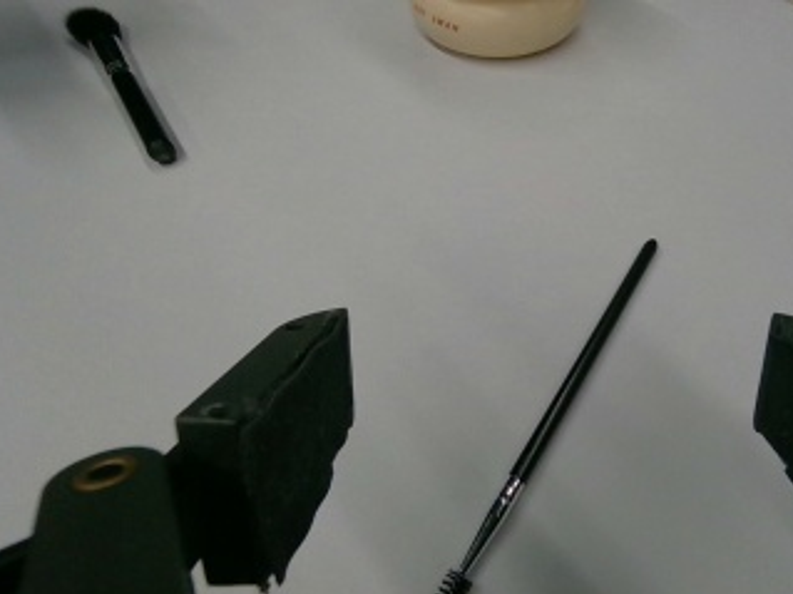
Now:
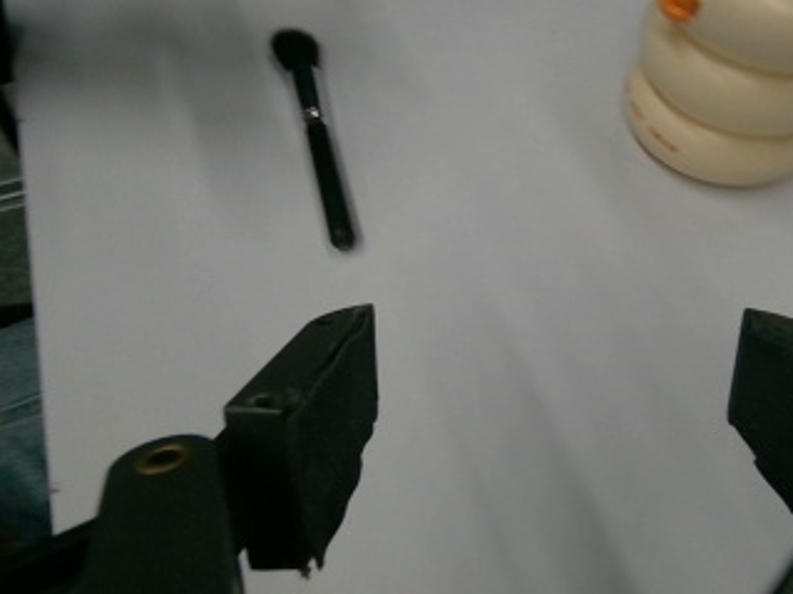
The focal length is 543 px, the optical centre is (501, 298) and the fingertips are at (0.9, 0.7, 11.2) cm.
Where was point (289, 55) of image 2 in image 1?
[85, 28]
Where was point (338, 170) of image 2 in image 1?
[150, 104]
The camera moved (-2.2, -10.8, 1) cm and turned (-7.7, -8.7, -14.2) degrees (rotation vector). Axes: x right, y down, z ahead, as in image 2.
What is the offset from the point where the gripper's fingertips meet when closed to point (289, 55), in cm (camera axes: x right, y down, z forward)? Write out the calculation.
Same point in image 1: (85, 28)
Lens distortion: small
Corrected for the turn = (85, 28) rotated by (7.7, 8.7, 14.2) degrees = (257, -126)
Disparity in y = -126 - 55 = -181 px
Pixels from centre = -126 - 298 = -424 px
Depth = (focal length · move down - pixels from centre · move ahead) / disparity = (543 · (-10.8) - (-424) · 1) / (-181) = (-5864.4 - (-424)) / (-181) = -5440.4 / (-181) = 30.1 cm
Right of the camera ≈ -11.9 cm
Down from the camera ≈ -13.6 cm
Offset = (right, down, depth) - fingertips = (-11.9, -13.6, 30.1) - (0.9, 0.7, 11.2) = (-12.8, -14.3, 18.9) cm
If I closed now, would that point be between the fingertips? no
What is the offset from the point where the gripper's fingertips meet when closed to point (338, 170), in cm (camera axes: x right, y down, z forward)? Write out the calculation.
Same point in image 1: (150, 104)
Lens distortion: small
Corrected for the turn = (150, 104) rotated by (7.7, 8.7, 14.2) degrees = (302, -35)
Disparity in y = -35 - 170 = -205 px
Pixels from centre = -35 - 298 = -333 px
Depth = (focal length · move down - pixels from centre · move ahead) / disparity = (543 · (-10.8) - (-333) · 1) / (-205) = (-5864.4 - (-333)) / (-205) = -5531.4 / (-205) = 27.0 cm
Right of the camera = (x - centre x) · depth / focal length = (338 - 501) · 27.0 / 543 = -8.1 cm
Down from the camera = (y - centre y) · depth / focal length = (170 - 298) · 27.0 / 543 = -6.4 cm
Offset = (right, down, depth) - fingertips = (-8.1, -6.4, 27.0) - (0.9, 0.7, 11.2) = (-9.0, -7.1, 15.8) cm
If I closed now, would that point be between the fingertips? no
